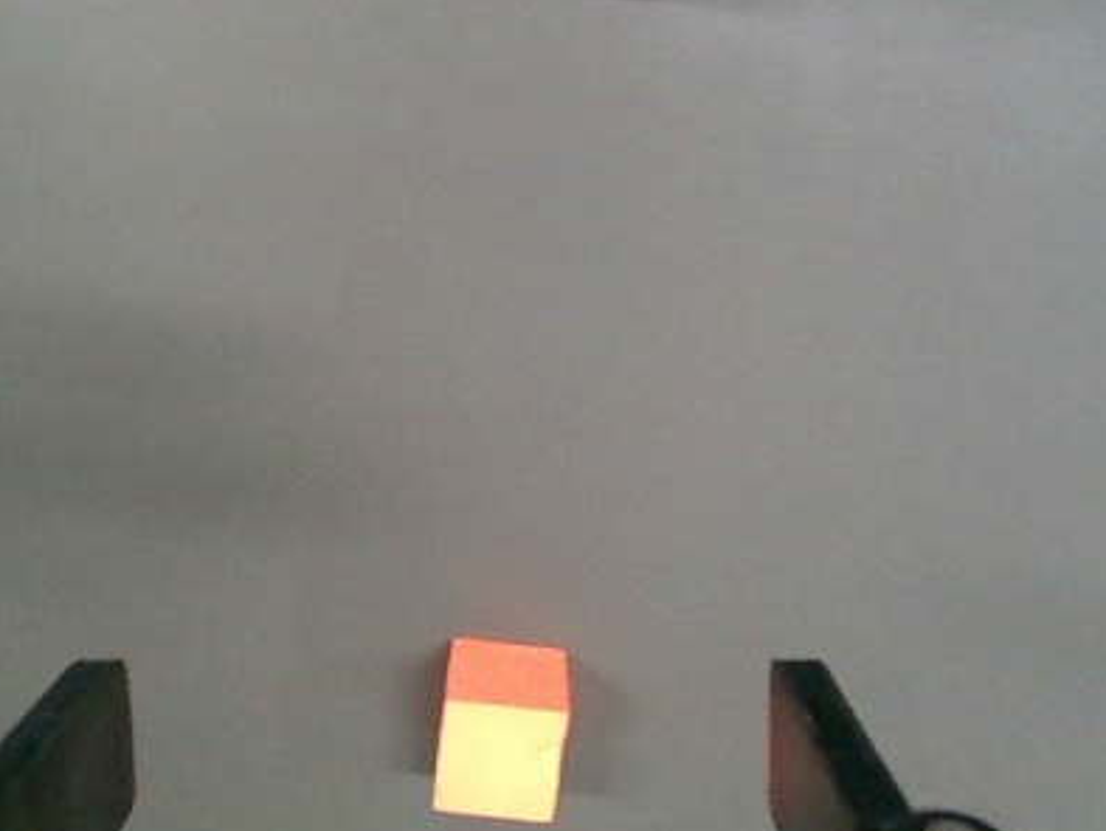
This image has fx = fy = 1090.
(1) What would you say the width of the orange block is?
Solution: 5.9 cm
(2) Depth reading at the orange block?
Solution: 53.5 cm
